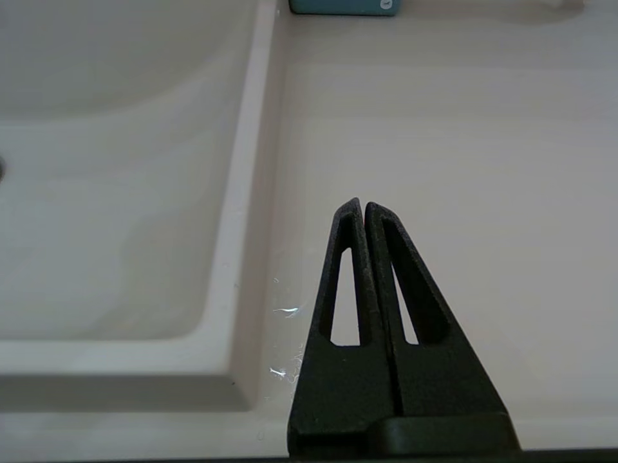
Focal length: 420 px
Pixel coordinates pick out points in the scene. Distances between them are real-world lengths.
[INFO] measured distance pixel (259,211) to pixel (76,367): 5.2 in.
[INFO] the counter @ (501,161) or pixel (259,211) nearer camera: Pixel (259,211).
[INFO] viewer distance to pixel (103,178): 15.5 in.
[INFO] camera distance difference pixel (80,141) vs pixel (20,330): 4.4 in.
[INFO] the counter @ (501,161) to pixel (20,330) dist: 15.3 in.
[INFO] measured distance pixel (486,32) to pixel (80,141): 17.0 in.
